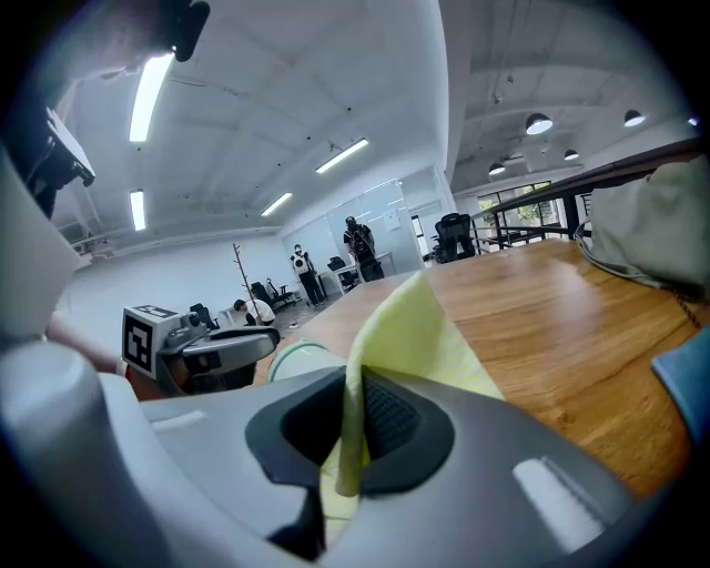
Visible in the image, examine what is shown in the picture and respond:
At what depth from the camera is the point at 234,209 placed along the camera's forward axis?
4164 mm

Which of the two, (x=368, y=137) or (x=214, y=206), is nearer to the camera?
(x=368, y=137)

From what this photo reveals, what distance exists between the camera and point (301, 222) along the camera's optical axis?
16.843ft

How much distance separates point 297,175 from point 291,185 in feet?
1.480

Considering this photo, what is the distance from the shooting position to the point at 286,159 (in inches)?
129.50

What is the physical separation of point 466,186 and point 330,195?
4.657m

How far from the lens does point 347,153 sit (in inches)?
107.18

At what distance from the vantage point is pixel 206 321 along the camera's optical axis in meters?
3.248

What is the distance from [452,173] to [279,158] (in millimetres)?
4088

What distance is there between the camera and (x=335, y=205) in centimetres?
442.1

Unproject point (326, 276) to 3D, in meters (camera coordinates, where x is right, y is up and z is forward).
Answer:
(-0.877, 0.194, 5.089)

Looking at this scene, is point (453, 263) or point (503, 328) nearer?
point (503, 328)

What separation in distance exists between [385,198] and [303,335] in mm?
4109

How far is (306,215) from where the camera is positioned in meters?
4.940

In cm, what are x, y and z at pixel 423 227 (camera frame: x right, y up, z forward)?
(245.7, 199.4, 563.8)

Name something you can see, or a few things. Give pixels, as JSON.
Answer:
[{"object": "container", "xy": [292, 358]}]

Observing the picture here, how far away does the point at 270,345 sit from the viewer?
6.71 inches
